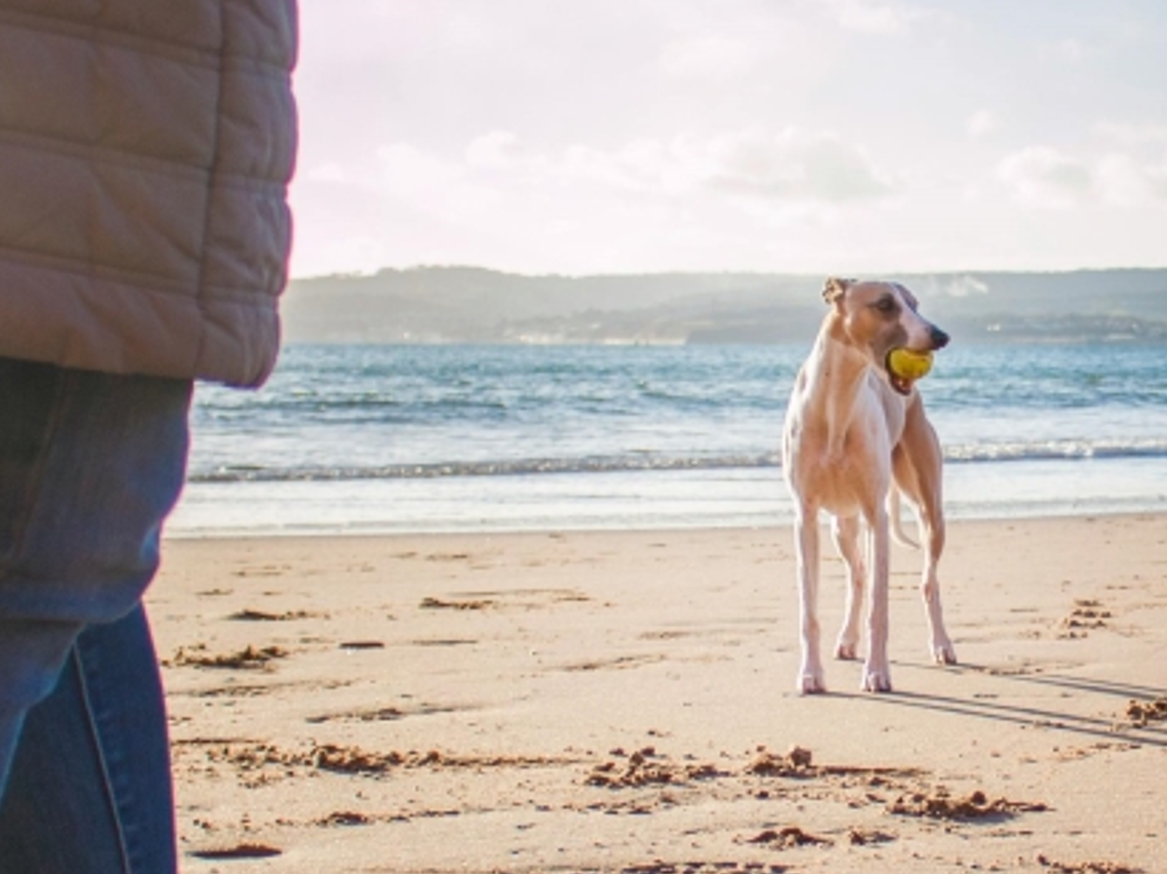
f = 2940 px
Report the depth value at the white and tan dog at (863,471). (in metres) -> Somewhere near 4.522 m.
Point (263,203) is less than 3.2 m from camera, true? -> yes
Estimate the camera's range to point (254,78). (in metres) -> Around 1.271 m.
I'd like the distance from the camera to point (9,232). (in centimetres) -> Looks like 120.4 cm.
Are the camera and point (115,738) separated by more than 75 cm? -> yes
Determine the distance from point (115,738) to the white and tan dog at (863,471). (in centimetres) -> approx 327.0 cm
